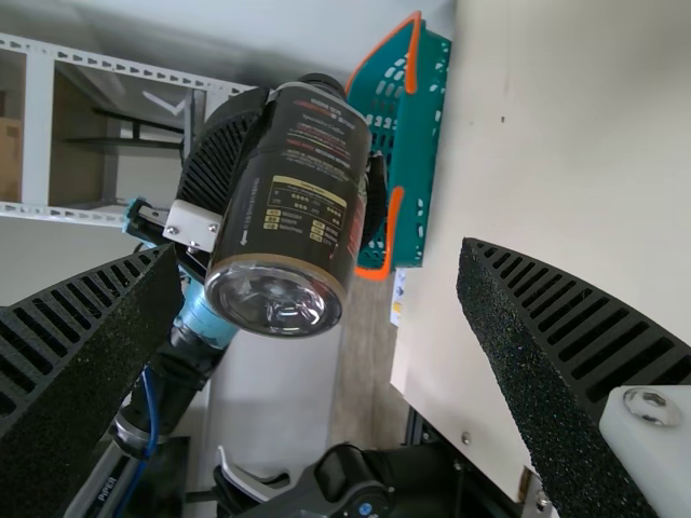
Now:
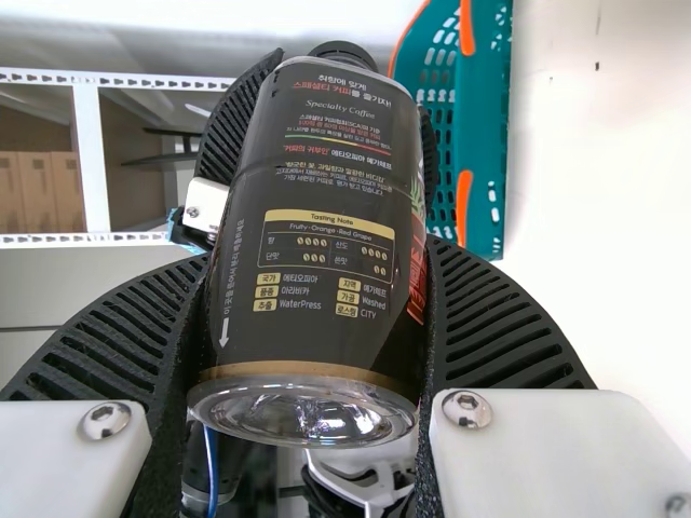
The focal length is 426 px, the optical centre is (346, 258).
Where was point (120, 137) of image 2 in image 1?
[69, 113]
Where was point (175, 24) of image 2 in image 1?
[145, 14]
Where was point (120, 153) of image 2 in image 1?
[64, 129]
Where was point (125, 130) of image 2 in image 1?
[75, 106]
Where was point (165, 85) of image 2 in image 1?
[126, 70]
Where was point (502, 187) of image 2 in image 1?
[427, 204]
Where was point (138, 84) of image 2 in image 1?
[98, 64]
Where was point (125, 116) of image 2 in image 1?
[75, 92]
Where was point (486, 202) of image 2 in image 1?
[413, 215]
